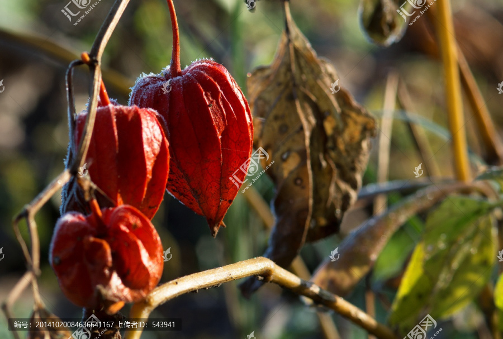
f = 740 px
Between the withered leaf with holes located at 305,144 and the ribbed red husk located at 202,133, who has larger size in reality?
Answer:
withered leaf with holes
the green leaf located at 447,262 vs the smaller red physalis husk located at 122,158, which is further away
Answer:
green leaf
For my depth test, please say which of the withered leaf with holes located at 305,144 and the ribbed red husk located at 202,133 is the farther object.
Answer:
withered leaf with holes
